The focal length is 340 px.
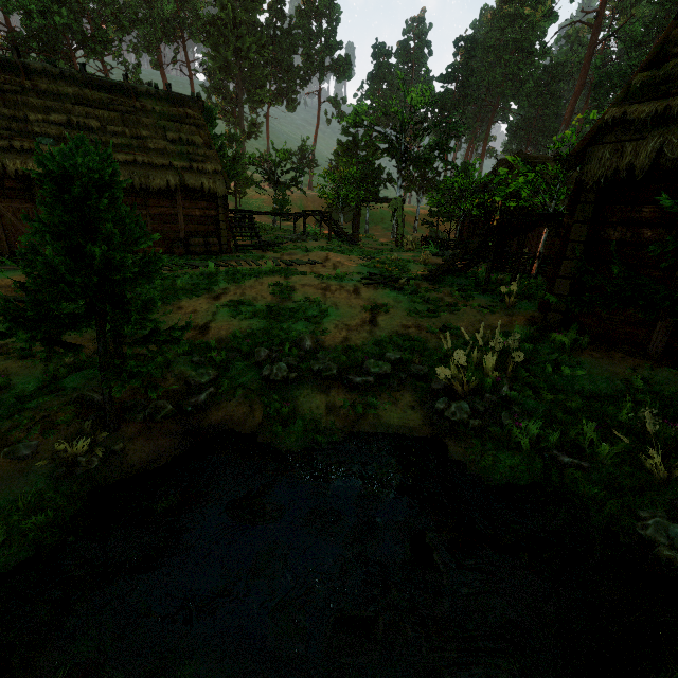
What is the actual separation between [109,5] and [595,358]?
5609cm

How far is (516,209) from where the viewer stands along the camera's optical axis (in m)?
17.3

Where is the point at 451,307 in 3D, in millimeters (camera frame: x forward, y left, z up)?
(9156, -3047, 844)

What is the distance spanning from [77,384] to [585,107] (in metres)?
84.4

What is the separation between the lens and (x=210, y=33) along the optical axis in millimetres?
43281

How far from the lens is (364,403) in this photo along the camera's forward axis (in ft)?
19.9

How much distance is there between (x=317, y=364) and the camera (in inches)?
262

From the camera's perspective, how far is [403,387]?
264 inches

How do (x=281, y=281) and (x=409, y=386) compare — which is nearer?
(x=409, y=386)

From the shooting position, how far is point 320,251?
17969 mm

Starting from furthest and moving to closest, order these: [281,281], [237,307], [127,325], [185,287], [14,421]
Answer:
[281,281] > [185,287] > [237,307] > [14,421] > [127,325]

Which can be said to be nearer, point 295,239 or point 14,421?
point 14,421

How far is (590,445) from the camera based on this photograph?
4953mm

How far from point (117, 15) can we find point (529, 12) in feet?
165

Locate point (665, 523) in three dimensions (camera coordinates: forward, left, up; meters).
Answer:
(3.78, -3.64, -2.06)

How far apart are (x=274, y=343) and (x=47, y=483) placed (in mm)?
4353

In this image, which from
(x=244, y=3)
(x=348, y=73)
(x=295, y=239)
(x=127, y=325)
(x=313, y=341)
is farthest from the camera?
(x=348, y=73)

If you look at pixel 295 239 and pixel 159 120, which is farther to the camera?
pixel 295 239

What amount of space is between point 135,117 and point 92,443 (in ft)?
57.1

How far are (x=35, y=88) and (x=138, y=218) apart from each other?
15325 millimetres

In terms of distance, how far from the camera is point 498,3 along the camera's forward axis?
53531mm

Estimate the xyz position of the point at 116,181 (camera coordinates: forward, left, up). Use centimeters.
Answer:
(389, 256, 180)

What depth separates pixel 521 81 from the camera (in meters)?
52.8
